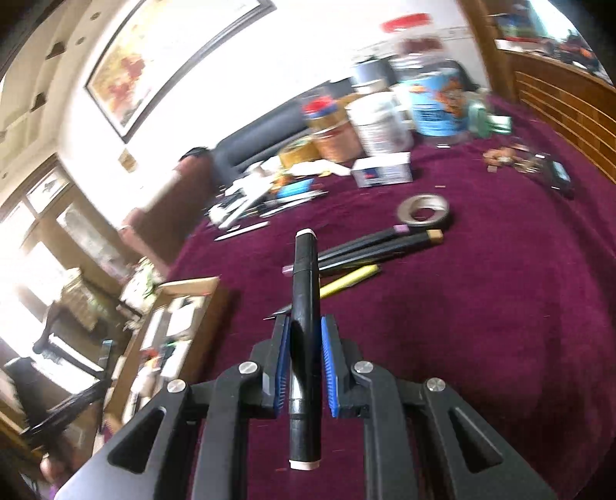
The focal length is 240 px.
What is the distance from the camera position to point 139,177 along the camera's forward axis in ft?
6.570

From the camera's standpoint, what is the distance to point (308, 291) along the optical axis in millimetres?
130

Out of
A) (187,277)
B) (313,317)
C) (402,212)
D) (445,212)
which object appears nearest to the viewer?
(313,317)

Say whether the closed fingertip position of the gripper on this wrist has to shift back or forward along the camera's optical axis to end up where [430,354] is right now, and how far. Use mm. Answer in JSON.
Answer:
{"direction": "forward", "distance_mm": 26}

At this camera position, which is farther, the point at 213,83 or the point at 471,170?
the point at 213,83

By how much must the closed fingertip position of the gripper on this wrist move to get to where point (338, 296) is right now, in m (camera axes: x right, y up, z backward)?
(0.032, -0.002, -0.112)

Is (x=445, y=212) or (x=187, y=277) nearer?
(x=445, y=212)

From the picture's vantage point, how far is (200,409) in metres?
0.062

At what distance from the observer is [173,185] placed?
1.408 m

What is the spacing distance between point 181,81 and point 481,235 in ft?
6.902

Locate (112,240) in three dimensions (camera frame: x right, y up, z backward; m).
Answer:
(-2.696, 0.268, -2.490)

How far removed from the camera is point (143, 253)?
1257 millimetres

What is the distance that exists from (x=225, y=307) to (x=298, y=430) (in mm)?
261

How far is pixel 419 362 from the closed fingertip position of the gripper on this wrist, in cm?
10.1

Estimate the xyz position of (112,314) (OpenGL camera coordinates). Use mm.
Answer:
(-2473, -703, -2211)

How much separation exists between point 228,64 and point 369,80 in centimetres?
148.6

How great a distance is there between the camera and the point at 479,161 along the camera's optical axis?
0.254 meters

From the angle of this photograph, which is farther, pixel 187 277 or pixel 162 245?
pixel 162 245

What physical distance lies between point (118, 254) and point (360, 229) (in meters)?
3.524

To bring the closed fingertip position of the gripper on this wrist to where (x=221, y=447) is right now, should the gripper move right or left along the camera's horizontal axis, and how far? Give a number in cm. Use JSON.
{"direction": "left", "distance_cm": 2.2}

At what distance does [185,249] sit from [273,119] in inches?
45.77

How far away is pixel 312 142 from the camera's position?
0.507 m

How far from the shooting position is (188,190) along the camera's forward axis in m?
1.515

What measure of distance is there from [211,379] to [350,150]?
445 millimetres

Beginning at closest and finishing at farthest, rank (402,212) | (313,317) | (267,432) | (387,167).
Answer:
(313,317) → (267,432) → (402,212) → (387,167)

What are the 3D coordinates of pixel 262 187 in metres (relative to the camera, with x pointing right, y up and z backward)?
(-0.098, 0.162, -0.514)

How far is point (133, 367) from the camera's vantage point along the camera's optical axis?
32.4cm
